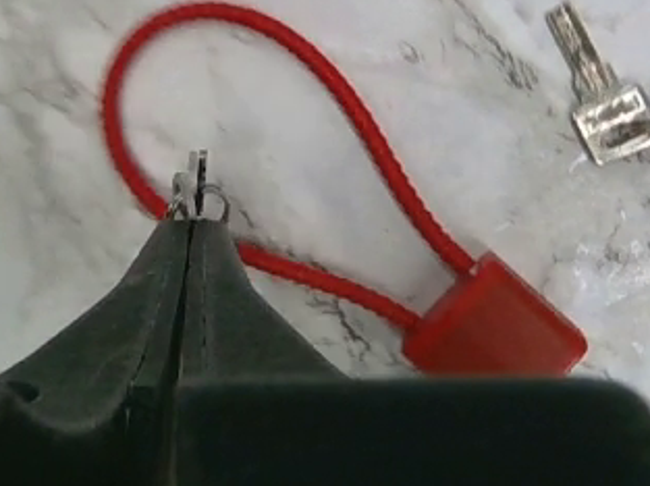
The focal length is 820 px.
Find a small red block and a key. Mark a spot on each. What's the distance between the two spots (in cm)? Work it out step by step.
Small red block: pixel (493, 325), depth: about 19.4 cm
Key: pixel (617, 123), depth: about 20.2 cm
Difference across the image: about 5.9 cm
Depth difference = 20.2 - 19.4 = 0.8 cm
Total distance = sqrt(difference across the image^2 + depth difference^2) = sqrt(5.9^2 + 0.8^2) = 6.0 cm
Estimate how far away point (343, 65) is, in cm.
21.7
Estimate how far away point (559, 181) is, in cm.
20.8
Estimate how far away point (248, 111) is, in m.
0.222
